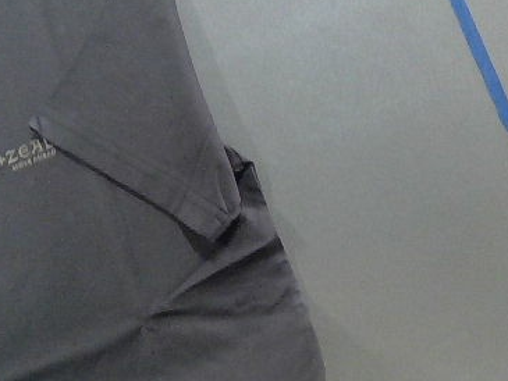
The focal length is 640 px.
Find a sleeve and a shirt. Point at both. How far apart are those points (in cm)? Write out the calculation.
Sleeve: pixel (128, 113), depth ≈ 47.2 cm
Shirt: pixel (66, 370), depth ≈ 44.1 cm
Offset in the image plane ≈ 18.7 cm
Depth offset = 47.2 - 44.1 = 3.1 cm
Straight-line distance = sqrt(offset in the image plane^2 + depth offset^2) = sqrt(18.7^2 + 3.1^2) = 19.0 cm
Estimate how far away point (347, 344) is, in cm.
42.3
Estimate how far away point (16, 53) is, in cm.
49.5
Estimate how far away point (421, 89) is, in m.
0.45
